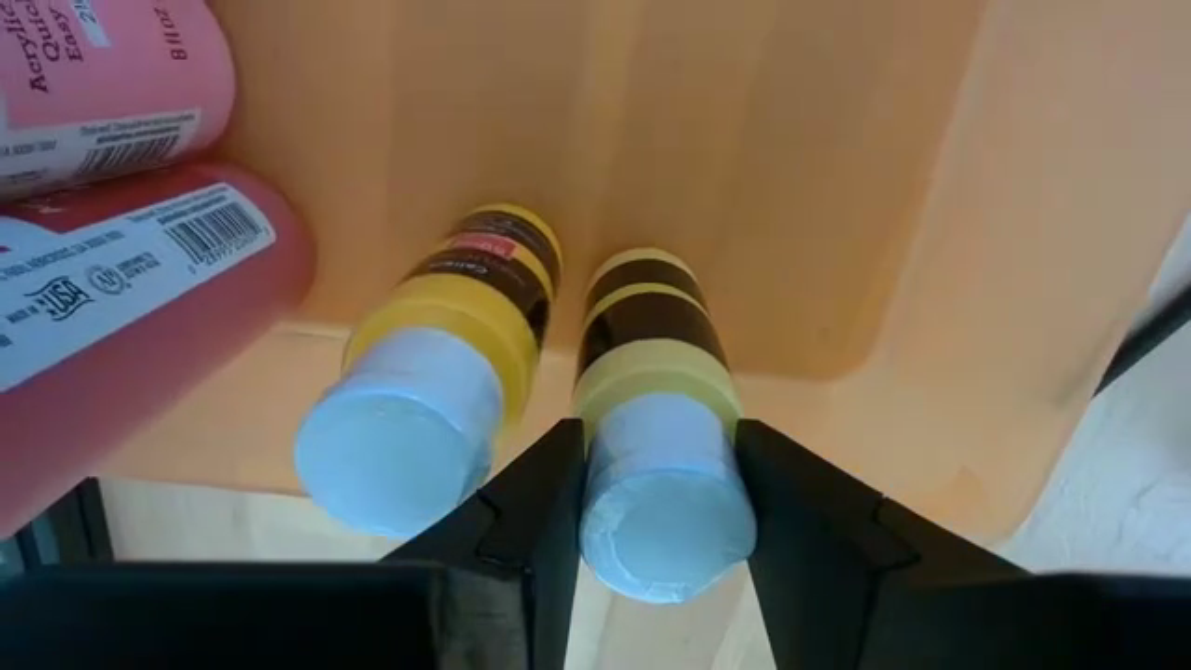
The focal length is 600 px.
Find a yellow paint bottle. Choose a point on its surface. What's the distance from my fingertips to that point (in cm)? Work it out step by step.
Where the fingertips would meet: pixel (657, 446), depth ~ 11.0 cm
Yellow paint bottle: pixel (402, 427), depth ~ 8.0 cm
Ahead = object depth - fingertip depth = 8.0 - 11.0 = -3.0 cm
Right of the fingertips ~ -3.7 cm
Down from the fingertips ~ -0.8 cm
Distance = sqrt(ahead**2 + right**2 + down**2) = sqrt((-3.0)**2 + (-3.7)**2 + (-0.8)**2) = 4.8 cm
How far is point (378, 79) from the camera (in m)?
0.155
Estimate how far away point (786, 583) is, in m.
0.080
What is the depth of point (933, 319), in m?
0.179
